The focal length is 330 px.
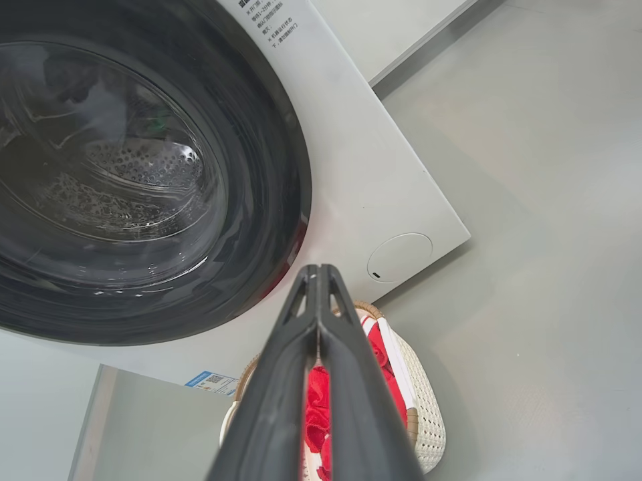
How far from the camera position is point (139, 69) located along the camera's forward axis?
32.4 cm

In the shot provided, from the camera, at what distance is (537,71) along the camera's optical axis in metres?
0.70

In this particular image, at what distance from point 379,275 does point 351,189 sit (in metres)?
0.18

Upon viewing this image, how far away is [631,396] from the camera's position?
32.6 cm

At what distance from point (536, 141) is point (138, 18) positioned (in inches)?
24.88

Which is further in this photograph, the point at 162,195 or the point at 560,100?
the point at 560,100

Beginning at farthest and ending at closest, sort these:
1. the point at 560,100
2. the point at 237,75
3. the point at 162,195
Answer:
the point at 560,100 > the point at 162,195 > the point at 237,75

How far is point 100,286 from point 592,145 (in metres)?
0.78

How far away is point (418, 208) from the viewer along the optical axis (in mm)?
485

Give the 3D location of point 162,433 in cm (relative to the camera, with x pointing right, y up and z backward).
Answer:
(-42.7, -51.7, -85.1)

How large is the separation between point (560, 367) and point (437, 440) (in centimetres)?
18.1

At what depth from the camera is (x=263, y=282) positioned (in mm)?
461

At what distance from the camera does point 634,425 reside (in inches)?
12.22

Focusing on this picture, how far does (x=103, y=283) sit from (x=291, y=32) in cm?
40.2

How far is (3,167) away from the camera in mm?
378

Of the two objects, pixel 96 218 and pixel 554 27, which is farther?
pixel 554 27

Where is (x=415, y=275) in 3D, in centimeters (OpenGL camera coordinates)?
(17.9, -6.6, -61.7)

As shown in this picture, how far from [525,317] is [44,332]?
26.64 inches

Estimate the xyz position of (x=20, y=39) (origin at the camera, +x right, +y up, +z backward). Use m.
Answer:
(-0.256, 0.172, -0.288)

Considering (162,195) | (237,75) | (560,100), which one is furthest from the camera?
(560,100)

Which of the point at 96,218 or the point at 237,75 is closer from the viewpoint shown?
the point at 237,75

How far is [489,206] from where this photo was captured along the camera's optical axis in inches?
23.39

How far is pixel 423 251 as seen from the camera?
1.771 ft
